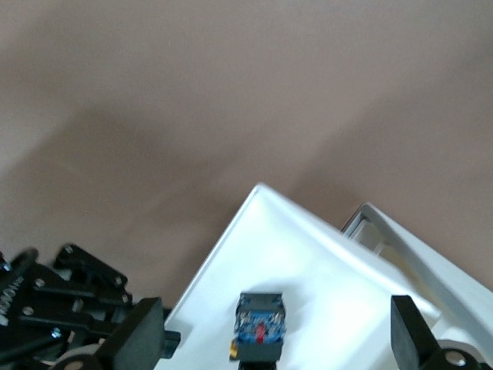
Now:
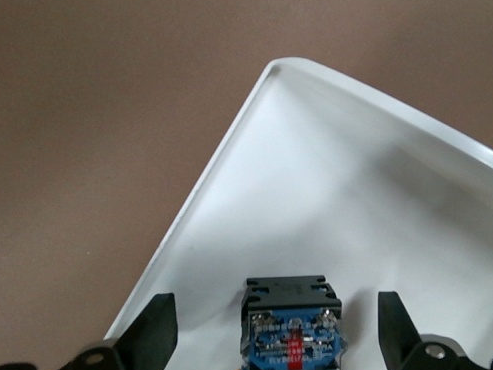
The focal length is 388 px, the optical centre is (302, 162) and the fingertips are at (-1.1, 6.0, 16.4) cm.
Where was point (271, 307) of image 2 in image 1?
[250, 310]
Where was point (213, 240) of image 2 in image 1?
[223, 274]
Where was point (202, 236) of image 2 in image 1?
[217, 271]
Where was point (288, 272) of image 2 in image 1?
[263, 290]
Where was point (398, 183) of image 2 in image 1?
[315, 253]
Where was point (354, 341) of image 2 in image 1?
[292, 330]
